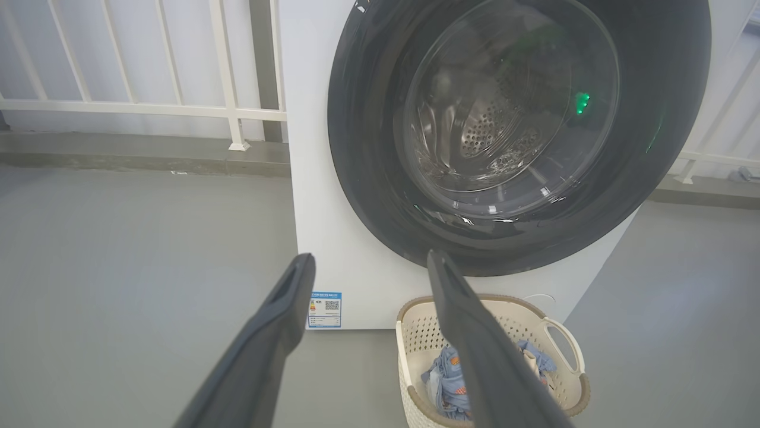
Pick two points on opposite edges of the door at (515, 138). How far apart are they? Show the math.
Real size ≈ 46.9 cm
Edge pixels: (329, 138), (686, 138)
Size in the image = 686 - 329 = 357 px
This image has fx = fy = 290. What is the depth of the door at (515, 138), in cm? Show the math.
Distance from the camera = focal length * real size / size in the image = 290 * 46.9 / 357 = 38.1 cm
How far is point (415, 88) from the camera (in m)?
0.39
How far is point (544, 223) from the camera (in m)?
0.46
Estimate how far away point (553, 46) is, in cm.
38.2
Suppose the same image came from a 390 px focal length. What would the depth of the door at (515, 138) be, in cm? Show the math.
Distance from the camera = focal length * real size / size in the image = 390 * 46.9 / 357 = 51.2 cm
